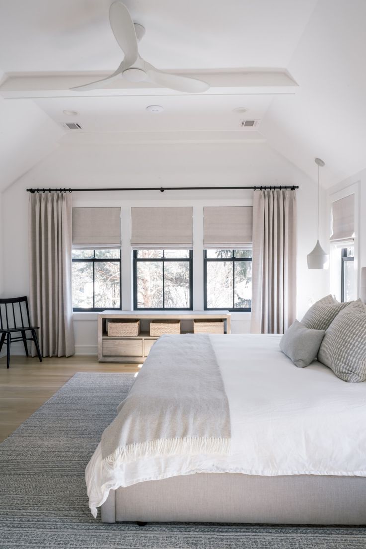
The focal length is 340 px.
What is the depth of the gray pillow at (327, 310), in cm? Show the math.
Edge pixels: (333, 296), (307, 327)
Physical size: about 31.5 cm
Apparent size = sqrt((333 - 307)^2 + (327 - 296)^2) = 40 px
Distance from the camera = focal length * physical size / apparent size = 340 * 31.5 / 40 = 267.8 cm
